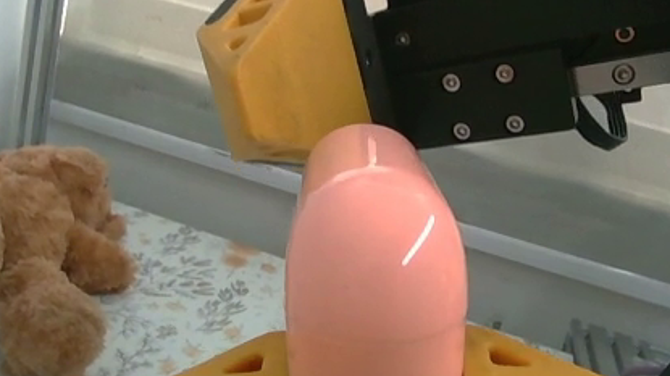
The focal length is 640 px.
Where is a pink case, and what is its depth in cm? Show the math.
Pixel: (375, 250)
Edge pixels: (288, 320), (464, 320)
Size in the image = 464 - 288 = 176 px
Actual size ≈ 1.9 cm
Distance from the camera = focal length * actual size / size in the image = 640 * 1.9 / 176 = 6.9 cm
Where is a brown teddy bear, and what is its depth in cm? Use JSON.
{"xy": [20, 246], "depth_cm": 49.8}
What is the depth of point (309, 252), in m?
0.068
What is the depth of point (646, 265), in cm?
76.0
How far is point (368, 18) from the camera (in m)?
0.186
